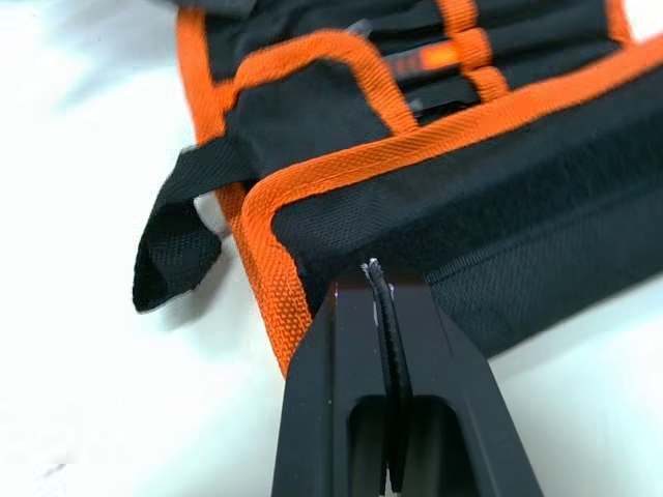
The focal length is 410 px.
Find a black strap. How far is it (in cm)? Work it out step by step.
Pixel: (178, 249)
Endpoints: (148, 309), (230, 137)
Span in the image = √((230 - 148)² + (309 - 137)²) = 191 px
True span ≈ 5.5 cm
Distance from the camera = focal length × true span / span in the image = 410 × 5.5 / 191 = 11.8 cm
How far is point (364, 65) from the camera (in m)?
0.133
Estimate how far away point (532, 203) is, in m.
0.111
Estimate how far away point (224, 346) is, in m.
0.111
